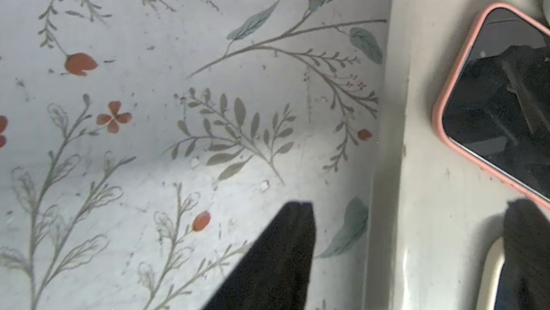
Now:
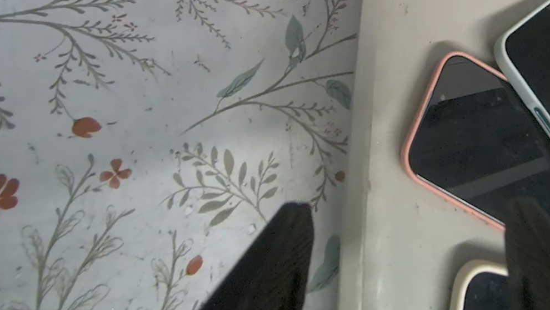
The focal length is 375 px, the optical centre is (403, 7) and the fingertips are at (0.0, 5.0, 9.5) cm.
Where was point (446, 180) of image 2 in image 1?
[483, 146]
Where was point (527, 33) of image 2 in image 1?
out of view
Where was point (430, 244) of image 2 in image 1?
[462, 214]
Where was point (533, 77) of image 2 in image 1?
out of view
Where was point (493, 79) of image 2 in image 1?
[540, 36]
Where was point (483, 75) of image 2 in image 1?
[529, 31]
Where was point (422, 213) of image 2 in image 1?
[454, 180]
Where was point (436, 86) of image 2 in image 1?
[476, 41]
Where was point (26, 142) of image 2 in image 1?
[14, 77]
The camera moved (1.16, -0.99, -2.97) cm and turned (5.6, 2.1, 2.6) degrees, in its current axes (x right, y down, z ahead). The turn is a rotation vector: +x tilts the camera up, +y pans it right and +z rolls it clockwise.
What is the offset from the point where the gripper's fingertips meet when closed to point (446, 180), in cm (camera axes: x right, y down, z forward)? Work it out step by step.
Same point in image 1: (483, 146)
Lens distortion: small
Corrected for the turn = (483, 146) rotated by (-5.6, -2.1, -2.6) degrees = (479, 184)
Parallax in x = 479 − 446 = 33 px
Pixels from centre = 479 − 403 = 76 px
Depth = (focal length × move right − pixels from centre × move ahead) / parallax = (375 × 1.16 − 76 × (-2.97)) / 33 = (435 − (-225.72)) / 33 = 660.72 / 33 = 20.0 cm
Right of the camera ≈ 2.3 cm
Down from the camera ≈ 8.6 cm
From the fingertips = (right, down, depth) − fingertips = (2.3, 8.6, 20.0) − (0.0, 5.0, 9.5) = (2.3, 3.6, 10.5) cm
If I closed now, would that point be between the fingertips? no
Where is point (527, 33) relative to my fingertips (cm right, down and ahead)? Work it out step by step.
Same point in image 1: out of view, so can't triangulate
Depth by eye ≈ 22.8 cm
Right of the camera = (x − centre x) × depth / focal length = (527 − 403) × 22.8 / 375 = 7.5 cm
Down from the camera = (y − centre y) × depth / focal length = (33 − 7) × 22.8 / 375 = 1.6 cm
From the fingertips = (right, down, depth) − fingertips = (7.5, 1.6, 22.8) − (0.0, 5.0, 9.5) = (7.5, -3.4, 13.3) cm
If I closed now, would that point be between the fingertips? no
